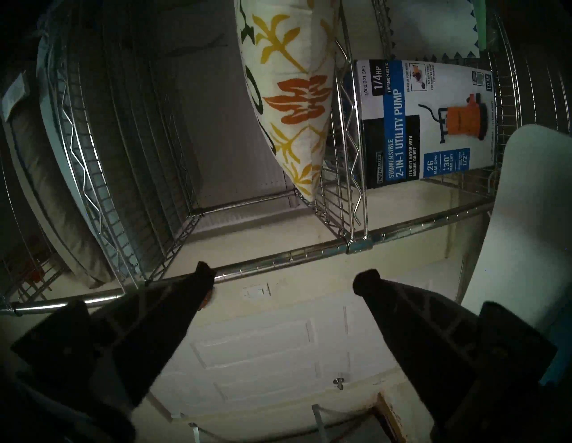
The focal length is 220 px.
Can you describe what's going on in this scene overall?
Two dark gripper fingers reach toward metal wire shelving in a dimly lit room. The shelving holds a boxed utility pump, a white cushion-like item with an orange and yellow leafy pattern, and some padded-looking items on the left. A pale panelled door can be seen beyond the shelves.

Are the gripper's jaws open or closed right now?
The gripper is open, with a wide gap between its two dark fingers.

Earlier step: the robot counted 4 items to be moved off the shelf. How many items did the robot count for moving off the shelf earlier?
It counted 4 items to be moved off the shelf.

If you measured straight from the post near (278, 260) to the spot at (420, 122) with a ruler, what would you get in cm? Roughly is fine. Digits only.
32

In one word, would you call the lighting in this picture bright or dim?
Dim

